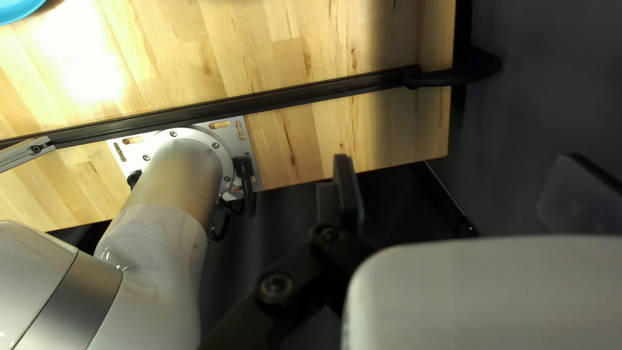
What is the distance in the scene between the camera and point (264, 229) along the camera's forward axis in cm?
71.4

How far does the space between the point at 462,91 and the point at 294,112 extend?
0.970 ft

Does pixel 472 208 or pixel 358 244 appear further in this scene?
pixel 472 208

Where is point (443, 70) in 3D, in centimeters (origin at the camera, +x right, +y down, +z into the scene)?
(16.3, -12.4, 41.3)

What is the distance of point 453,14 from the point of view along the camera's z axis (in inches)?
16.30

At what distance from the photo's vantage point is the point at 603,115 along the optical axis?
0.34 meters

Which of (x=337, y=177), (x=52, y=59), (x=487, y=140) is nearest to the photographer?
(x=337, y=177)

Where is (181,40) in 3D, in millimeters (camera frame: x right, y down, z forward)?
(-149, -157, 407)

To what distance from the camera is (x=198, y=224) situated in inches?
13.60

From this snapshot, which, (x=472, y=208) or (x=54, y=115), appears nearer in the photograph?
(x=54, y=115)

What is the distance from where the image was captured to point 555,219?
13.8 centimetres

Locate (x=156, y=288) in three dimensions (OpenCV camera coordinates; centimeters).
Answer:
(-11.6, 8.8, 26.5)

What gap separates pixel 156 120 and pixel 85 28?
12.6cm

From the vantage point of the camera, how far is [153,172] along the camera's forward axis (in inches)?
15.24

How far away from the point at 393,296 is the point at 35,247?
248 mm

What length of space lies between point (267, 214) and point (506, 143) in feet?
1.53

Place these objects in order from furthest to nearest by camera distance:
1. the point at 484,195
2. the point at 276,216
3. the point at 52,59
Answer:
the point at 276,216, the point at 484,195, the point at 52,59

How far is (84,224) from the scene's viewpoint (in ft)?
1.76

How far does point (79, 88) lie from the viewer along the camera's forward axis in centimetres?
42.6

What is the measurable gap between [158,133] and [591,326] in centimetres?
47.8

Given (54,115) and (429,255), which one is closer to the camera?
(429,255)

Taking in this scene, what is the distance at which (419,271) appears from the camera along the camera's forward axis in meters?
0.07

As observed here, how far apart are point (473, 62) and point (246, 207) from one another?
0.39m
